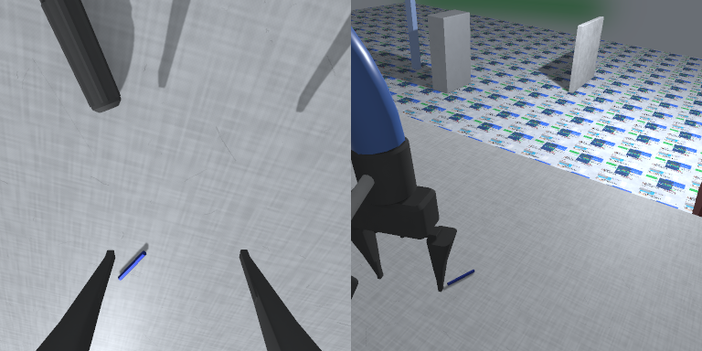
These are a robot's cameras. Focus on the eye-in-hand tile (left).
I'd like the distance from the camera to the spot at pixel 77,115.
Roughly 0.154 metres from the viewpoint.
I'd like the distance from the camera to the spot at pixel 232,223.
Roughly 0.186 metres from the viewpoint.
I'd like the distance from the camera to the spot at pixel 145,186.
Roughly 0.176 metres from the viewpoint.
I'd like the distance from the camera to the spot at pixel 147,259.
Roughly 0.212 metres from the viewpoint.
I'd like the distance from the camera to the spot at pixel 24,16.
Roughly 0.130 metres from the viewpoint.
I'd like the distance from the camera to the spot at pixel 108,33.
Roughly 0.131 metres from the viewpoint.
